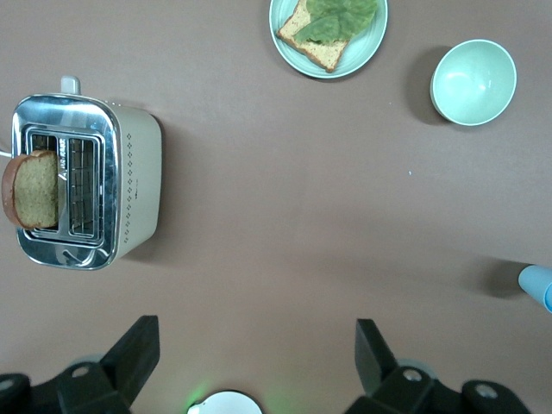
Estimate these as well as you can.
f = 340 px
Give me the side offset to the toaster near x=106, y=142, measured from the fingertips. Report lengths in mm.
226 mm left, approximately.
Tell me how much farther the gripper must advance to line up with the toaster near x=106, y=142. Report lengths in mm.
303 mm along the approach axis.
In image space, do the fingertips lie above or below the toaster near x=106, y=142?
In the photo, the fingertips are below the toaster near x=106, y=142.
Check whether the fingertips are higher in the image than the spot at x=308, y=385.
Yes.
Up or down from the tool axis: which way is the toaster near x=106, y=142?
Shift up.
